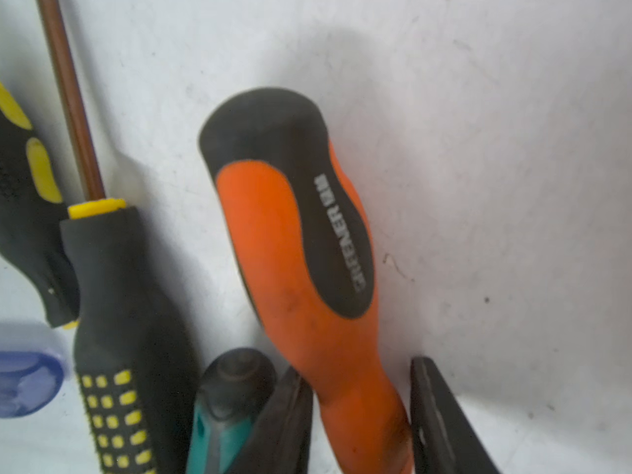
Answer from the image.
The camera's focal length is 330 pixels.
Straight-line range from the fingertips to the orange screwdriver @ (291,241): 2.1 inches.
